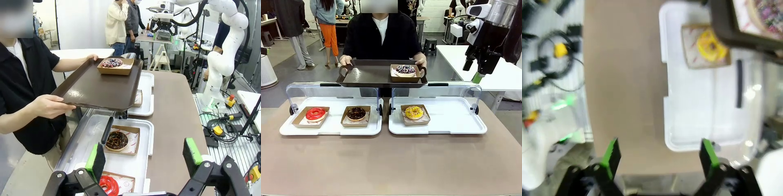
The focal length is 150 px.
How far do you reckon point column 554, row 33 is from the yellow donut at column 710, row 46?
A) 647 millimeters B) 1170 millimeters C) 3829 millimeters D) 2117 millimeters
A)
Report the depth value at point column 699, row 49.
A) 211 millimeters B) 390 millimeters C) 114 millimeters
B)
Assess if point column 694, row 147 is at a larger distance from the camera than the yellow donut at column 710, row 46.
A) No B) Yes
B)
